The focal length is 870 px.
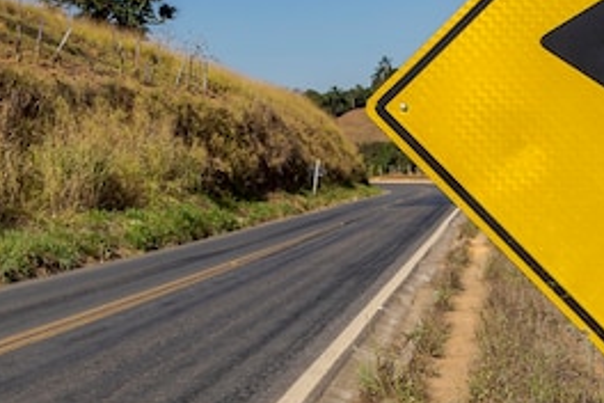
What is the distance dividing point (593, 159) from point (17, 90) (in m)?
22.6

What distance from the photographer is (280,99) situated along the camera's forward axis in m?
52.1

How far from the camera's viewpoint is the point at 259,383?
23.3 ft

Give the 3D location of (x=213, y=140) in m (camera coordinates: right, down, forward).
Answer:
(-3.26, -2.29, 32.49)

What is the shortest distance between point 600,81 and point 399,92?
0.45 meters

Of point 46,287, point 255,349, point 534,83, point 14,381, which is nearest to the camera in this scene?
point 534,83

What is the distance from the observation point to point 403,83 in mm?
1975

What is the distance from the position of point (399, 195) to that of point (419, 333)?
4000 centimetres

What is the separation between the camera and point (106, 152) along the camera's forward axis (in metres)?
22.6

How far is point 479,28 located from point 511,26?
7 cm

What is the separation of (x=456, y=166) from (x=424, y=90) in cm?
19

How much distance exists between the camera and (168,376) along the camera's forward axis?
7230mm

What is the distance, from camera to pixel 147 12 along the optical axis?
218ft

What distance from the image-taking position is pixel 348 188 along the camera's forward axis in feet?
162

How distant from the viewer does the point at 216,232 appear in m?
23.0

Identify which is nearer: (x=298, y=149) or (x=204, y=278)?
(x=204, y=278)

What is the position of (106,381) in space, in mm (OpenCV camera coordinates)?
(-1530, 1400, 7040)

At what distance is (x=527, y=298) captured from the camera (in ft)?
32.6

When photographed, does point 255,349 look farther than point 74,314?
No

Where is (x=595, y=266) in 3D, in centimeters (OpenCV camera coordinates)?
(66, 14, 192)

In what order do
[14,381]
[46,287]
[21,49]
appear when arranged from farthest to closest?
1. [21,49]
2. [46,287]
3. [14,381]

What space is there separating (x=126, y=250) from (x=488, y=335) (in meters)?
10.9

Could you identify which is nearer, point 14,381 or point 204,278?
point 14,381
